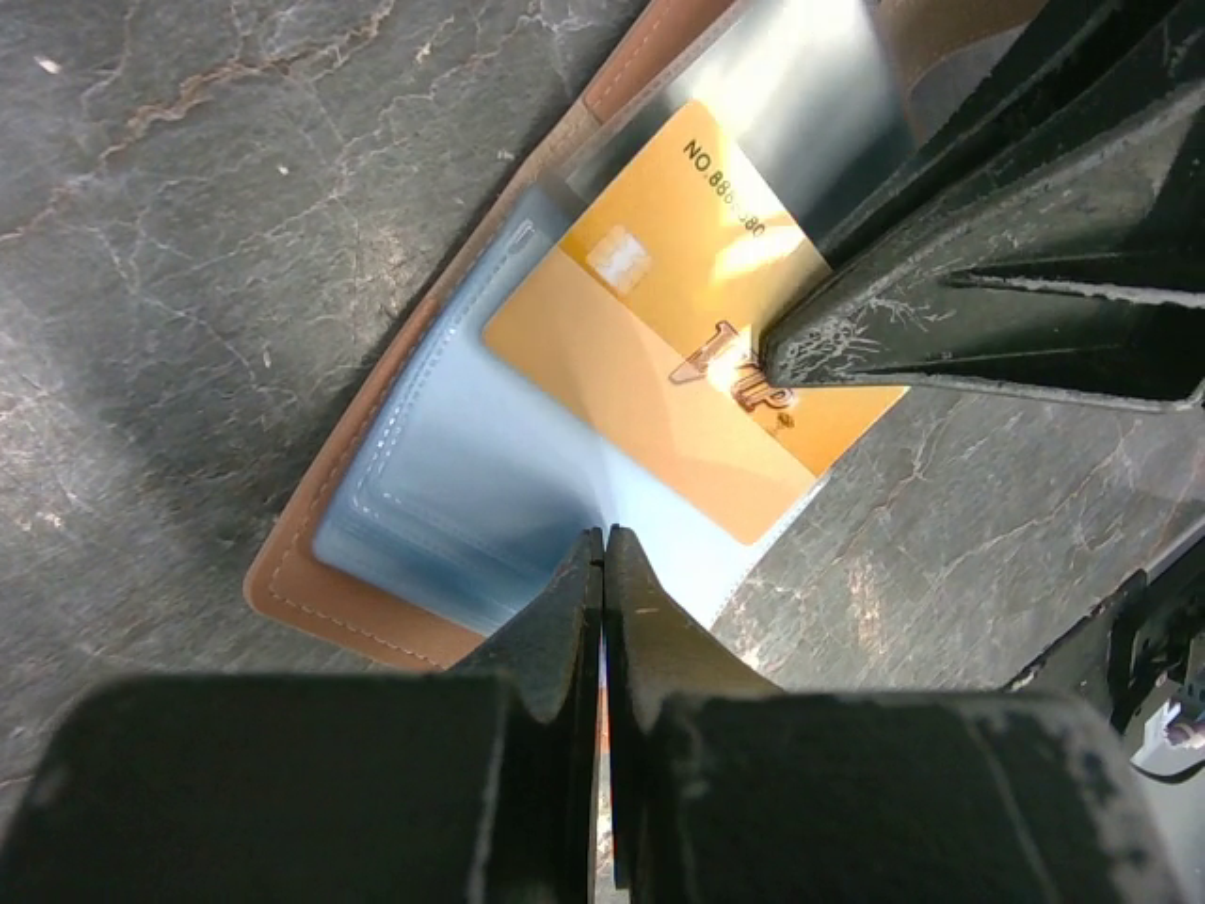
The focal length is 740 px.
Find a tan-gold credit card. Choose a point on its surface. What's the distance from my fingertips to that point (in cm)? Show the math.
Where the fingertips would meet: at (603, 551), depth ≈ 14.9 cm
Tan-gold credit card: at (633, 324), depth ≈ 13.6 cm
Forward = object depth - fingertip depth = 13.6 - 14.9 = -1.3 cm
Right of the fingertips ≈ 0.6 cm
Down from the fingertips ≈ -4.3 cm
Total distance = √(forward² + right² + down²) = √((-1.3)² + 0.6² + (-4.3)²) = 4.5 cm
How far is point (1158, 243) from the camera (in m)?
0.128
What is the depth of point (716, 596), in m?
0.175
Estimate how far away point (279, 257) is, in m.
0.114
